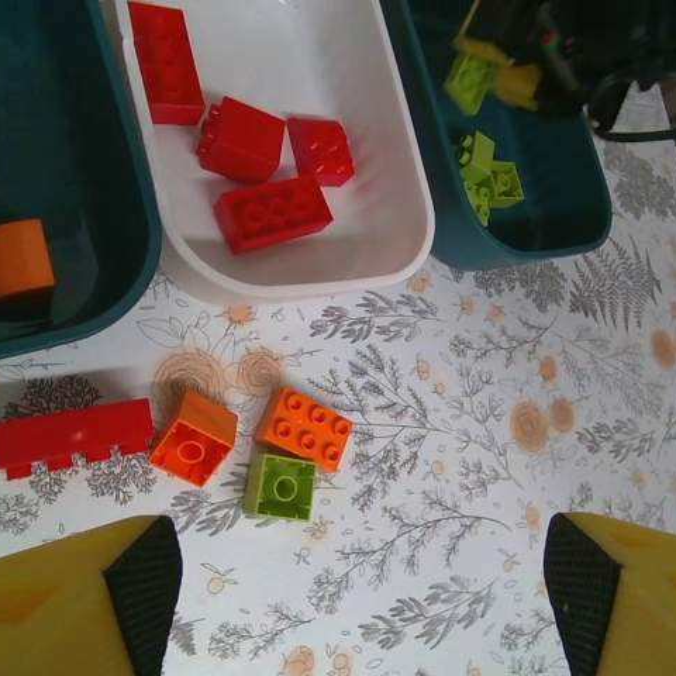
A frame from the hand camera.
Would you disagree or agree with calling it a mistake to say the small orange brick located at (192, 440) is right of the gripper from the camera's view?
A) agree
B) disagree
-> A
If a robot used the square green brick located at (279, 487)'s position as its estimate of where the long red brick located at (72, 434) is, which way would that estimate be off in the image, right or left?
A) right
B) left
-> A
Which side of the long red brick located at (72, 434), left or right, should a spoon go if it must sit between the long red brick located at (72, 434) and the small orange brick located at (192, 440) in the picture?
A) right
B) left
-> A
